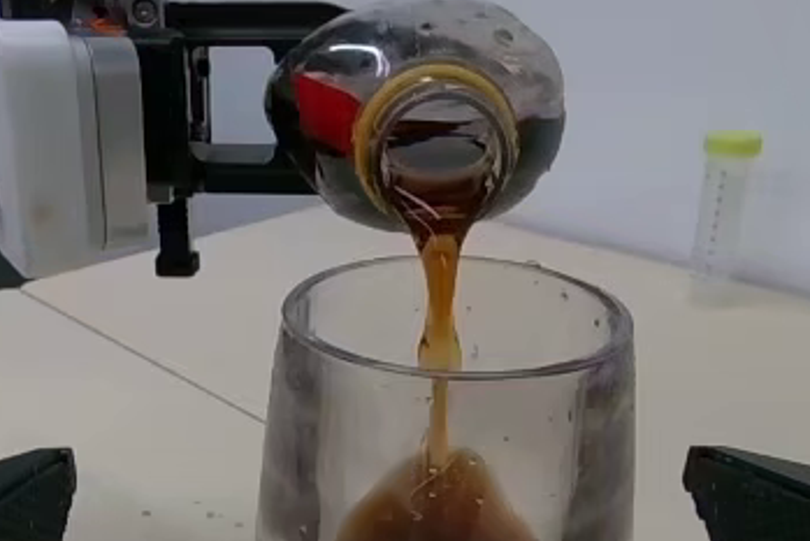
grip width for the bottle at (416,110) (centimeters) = 4.9
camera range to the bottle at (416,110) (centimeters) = 16.1
